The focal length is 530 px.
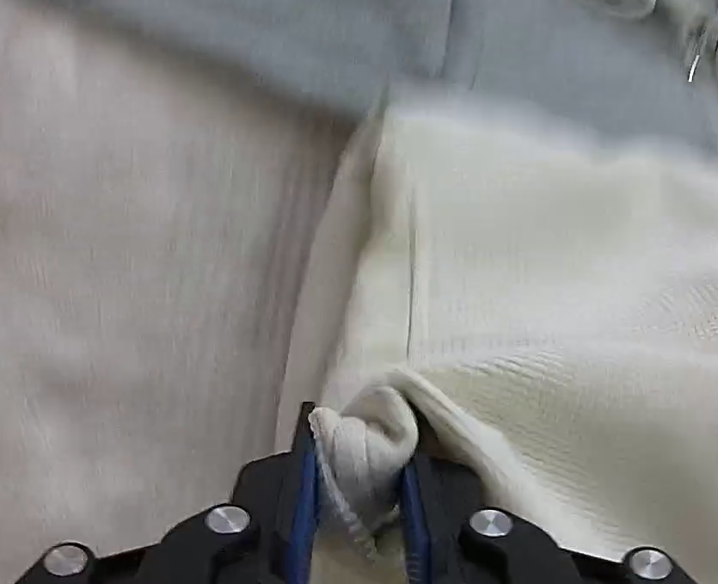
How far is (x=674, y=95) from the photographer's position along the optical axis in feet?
1.025

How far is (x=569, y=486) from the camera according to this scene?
0.415ft

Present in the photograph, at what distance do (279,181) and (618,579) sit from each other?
0.221 metres

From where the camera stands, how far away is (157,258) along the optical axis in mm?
230

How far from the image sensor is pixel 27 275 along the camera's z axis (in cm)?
21.7

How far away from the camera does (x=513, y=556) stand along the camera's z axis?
0.067 m

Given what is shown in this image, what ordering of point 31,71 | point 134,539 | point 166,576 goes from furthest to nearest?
point 31,71, point 134,539, point 166,576

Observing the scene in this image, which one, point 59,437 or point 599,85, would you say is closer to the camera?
point 59,437

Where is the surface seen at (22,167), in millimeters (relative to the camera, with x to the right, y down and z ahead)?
(-172, -64, 225)

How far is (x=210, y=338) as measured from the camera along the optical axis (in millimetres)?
228

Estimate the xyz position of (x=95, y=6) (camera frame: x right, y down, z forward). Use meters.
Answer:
(-0.153, -0.165, 0.245)

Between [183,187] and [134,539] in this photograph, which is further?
[183,187]

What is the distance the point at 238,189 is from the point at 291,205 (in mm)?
27

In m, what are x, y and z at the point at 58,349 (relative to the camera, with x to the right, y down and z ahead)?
(-0.138, 0.027, 0.214)

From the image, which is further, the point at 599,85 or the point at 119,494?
the point at 599,85

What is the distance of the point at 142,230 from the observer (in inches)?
9.10

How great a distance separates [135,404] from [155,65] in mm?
174

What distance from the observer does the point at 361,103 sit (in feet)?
0.832

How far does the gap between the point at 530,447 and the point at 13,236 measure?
0.242 meters

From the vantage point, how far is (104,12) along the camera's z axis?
9.67 inches

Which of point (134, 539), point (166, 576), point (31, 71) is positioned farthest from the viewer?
point (31, 71)

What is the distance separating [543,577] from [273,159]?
22.3 cm

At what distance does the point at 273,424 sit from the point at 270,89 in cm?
16.0
